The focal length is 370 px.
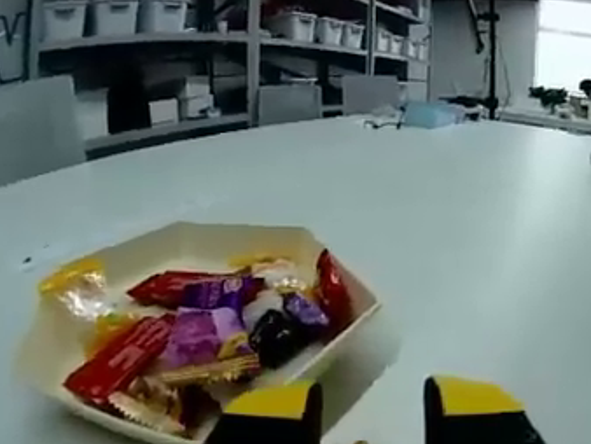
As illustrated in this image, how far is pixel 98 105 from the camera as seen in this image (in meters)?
1.965

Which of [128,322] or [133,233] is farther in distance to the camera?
[133,233]

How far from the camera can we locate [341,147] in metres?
0.814

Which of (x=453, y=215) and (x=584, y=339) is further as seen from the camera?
(x=453, y=215)

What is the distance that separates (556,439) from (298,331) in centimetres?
13.9

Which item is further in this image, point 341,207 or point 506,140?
point 506,140

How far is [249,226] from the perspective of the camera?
287 millimetres

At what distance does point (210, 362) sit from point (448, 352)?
0.129m

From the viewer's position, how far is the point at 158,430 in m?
0.126

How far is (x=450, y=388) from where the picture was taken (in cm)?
8.9

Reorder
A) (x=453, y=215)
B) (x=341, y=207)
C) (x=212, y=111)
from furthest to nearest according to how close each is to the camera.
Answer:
(x=212, y=111) > (x=341, y=207) > (x=453, y=215)

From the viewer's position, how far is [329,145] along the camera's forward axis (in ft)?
2.809

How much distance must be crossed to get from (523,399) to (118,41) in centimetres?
217.7

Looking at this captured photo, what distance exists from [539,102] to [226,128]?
9.803 feet

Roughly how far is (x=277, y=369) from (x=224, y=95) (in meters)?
3.086

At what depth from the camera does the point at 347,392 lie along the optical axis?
16.7 cm

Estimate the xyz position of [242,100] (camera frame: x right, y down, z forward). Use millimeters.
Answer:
(-496, -1055, 3106)

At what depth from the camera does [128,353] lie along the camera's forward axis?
166 mm

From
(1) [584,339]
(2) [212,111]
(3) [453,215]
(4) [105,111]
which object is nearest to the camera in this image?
(1) [584,339]

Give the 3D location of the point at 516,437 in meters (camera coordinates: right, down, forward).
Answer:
(0.045, 0.048, 0.059)

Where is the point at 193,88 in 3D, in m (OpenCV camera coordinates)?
(-0.747, -0.919, 2.405)

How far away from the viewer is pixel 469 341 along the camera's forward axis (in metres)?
0.190

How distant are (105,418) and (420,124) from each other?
4.162ft
